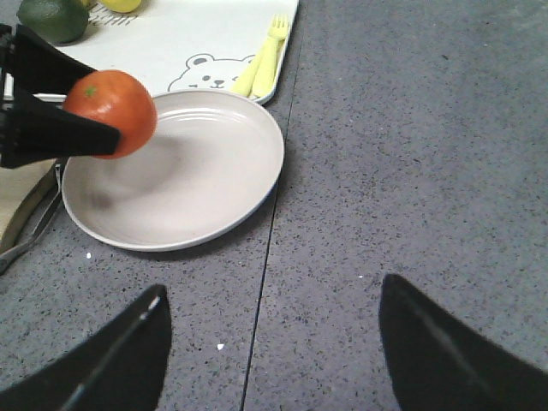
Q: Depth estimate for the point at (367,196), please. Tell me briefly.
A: Its depth is about 36.4cm.
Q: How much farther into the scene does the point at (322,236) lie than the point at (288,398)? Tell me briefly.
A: That's about 7.7cm.
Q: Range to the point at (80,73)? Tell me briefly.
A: It's 34.9cm away.
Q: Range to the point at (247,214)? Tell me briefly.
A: Roughly 32.7cm.
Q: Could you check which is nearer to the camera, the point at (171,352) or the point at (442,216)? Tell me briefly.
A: The point at (171,352) is nearer the lens.
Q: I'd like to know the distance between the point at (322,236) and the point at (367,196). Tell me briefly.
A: About 5.8cm, straight-line.
